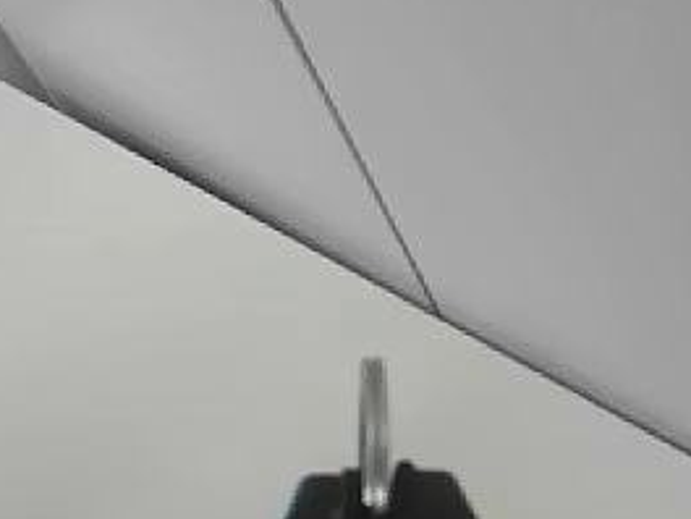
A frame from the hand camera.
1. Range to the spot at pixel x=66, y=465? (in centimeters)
47.3 cm.
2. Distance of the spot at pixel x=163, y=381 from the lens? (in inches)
It's roughly 19.1 in from the lens.
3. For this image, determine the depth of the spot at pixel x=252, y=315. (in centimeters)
The depth is 49.2 cm.
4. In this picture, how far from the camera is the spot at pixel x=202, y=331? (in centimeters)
49.8 cm or so.
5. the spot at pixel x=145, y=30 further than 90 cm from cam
no
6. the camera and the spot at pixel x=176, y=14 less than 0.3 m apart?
no
